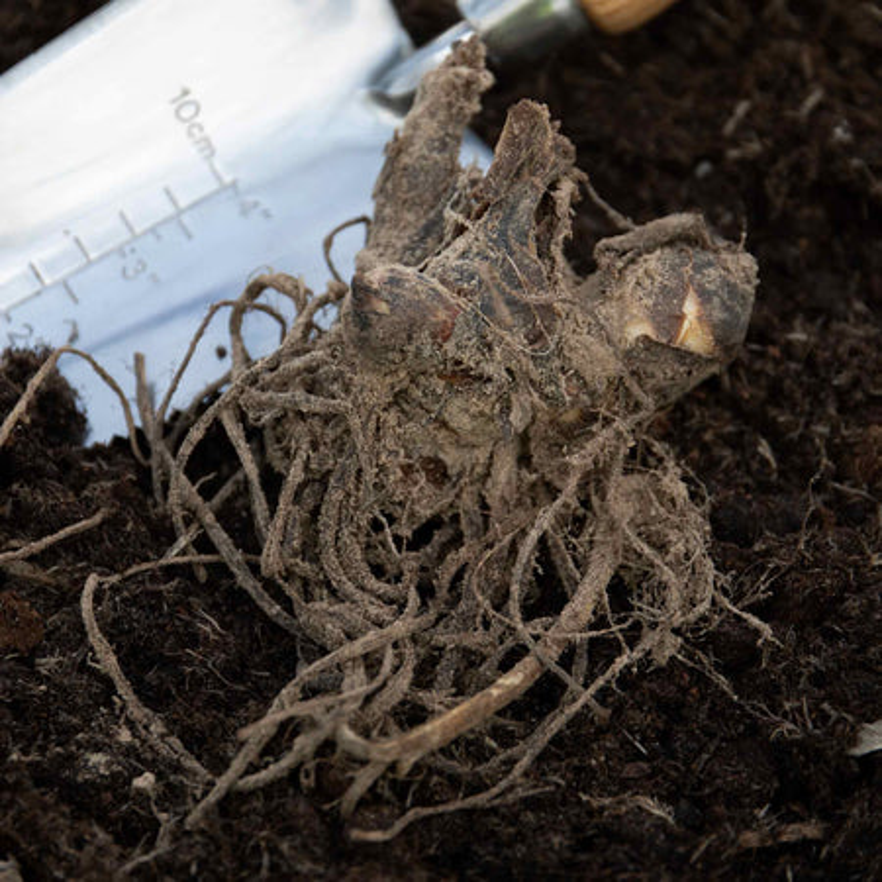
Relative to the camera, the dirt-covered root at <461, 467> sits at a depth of 287mm.
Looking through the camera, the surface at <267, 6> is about 361mm away.
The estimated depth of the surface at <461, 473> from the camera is 288mm.
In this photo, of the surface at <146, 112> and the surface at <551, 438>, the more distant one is the surface at <146, 112>.
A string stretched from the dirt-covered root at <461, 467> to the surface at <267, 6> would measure 140mm.
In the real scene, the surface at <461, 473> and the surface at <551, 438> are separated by 19mm, point to point.
